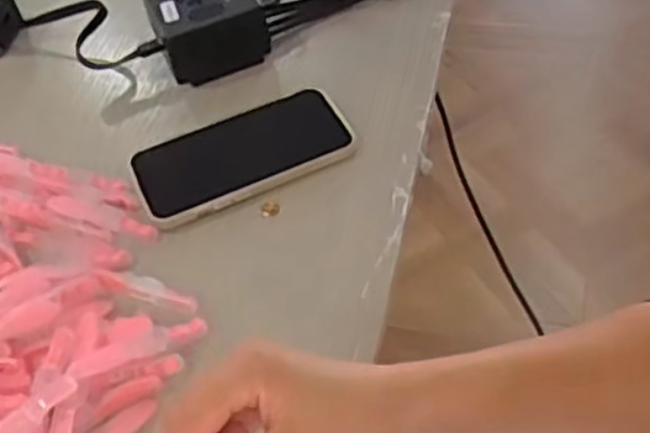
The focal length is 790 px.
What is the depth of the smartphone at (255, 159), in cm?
53.8
